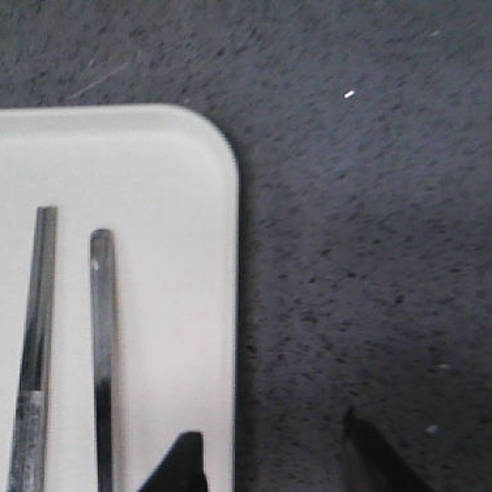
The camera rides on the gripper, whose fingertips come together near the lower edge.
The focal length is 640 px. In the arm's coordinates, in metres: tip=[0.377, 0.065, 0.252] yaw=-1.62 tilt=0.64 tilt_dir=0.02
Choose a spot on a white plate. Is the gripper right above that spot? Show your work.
White plate: pixel (146, 172)
Going straight down, the gripper lands at: (298, 479)
Gap right in the image ≈ -0.058 m
Gap up in the image ≈ 0.125 m
Image right, in the arm's axes = (cos(yaw), sin(yaw)) = (cos(-1.62), sin(-1.62)) = (-0.049, -0.999)
Image up, in the arm's axes = (-sin(yaw), cos(yaw)) = (0.999, -0.049)
Move = gap right · image right + gap up · image up = -0.058 · (-0.049, -0.999) + 0.125 · (0.999, -0.049) = (0.128, 0.052) m
Goal = tip + move = (0.377, 0.065) + (0.128, 0.052) = (0.505, 0.117) m
Distance to move = √(0.128² + 0.052²) = 0.138 m
Lined up (within 0.02 m)? 0.138 ≥ 0.02, so no
